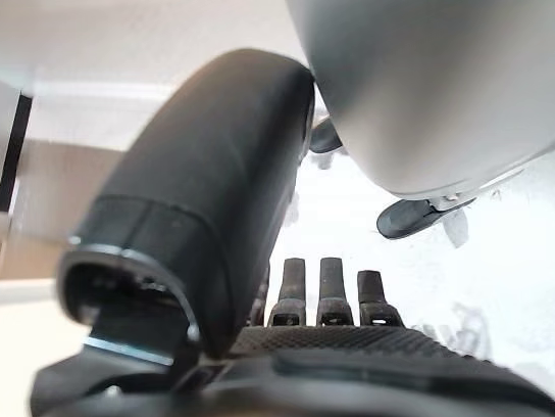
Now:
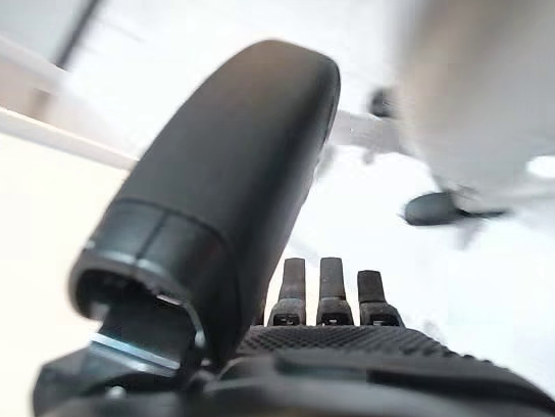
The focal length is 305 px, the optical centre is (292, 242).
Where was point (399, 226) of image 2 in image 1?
[385, 245]
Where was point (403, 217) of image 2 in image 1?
[385, 235]
